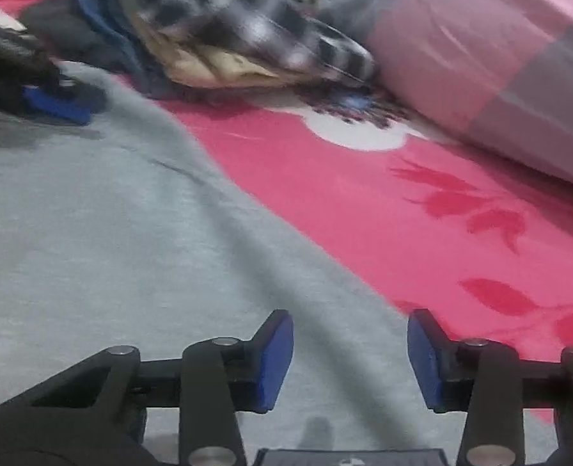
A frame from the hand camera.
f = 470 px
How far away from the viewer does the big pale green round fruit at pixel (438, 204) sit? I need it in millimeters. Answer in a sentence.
I can't answer that: there isn't a big pale green round fruit in the photo.
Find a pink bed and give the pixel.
(420, 203)
